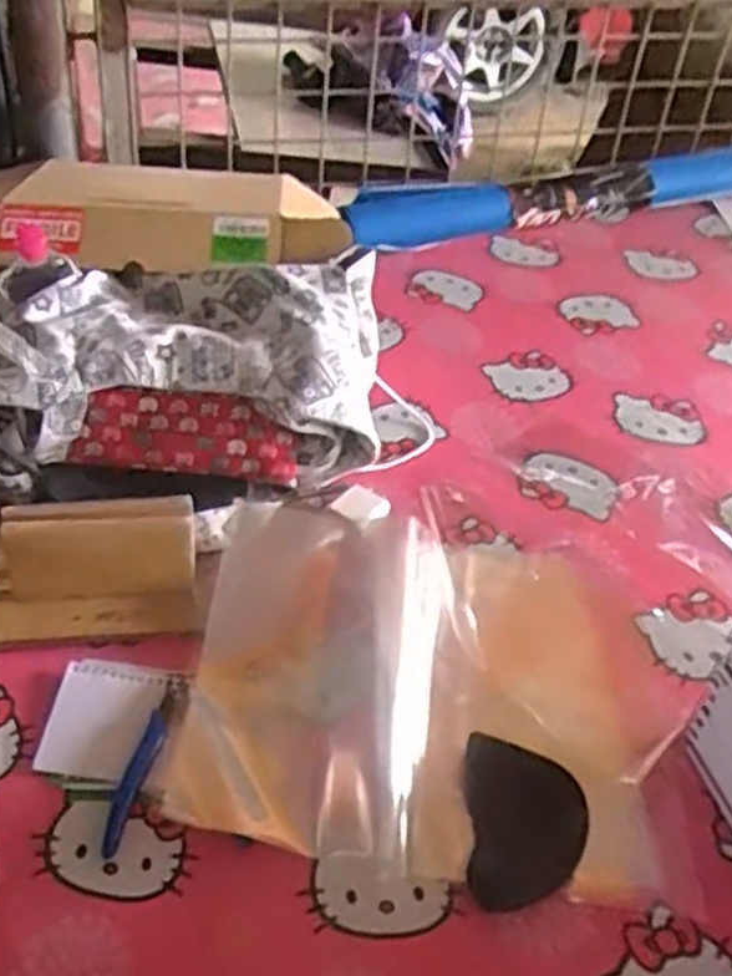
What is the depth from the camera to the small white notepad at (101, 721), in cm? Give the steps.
Edge pixels: (121, 662), (80, 781)
True size across the view ≈ 8.1 cm
Apparent size = √((121 − 80)² + (781 − 662)²) = 126 px
Focal length ≈ 950 px
Distance = focal length × true size ÷ apparent size = 950 × 8.1 ÷ 126 = 61.1 cm
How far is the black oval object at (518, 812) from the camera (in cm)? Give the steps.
Edge pixels: (504, 740), (504, 913)
True size across the view ≈ 10.3 cm
Apparent size = 913 − 740 = 173 px
Distance = focal length × true size ÷ apparent size = 950 × 10.3 ÷ 173 = 56.6 cm
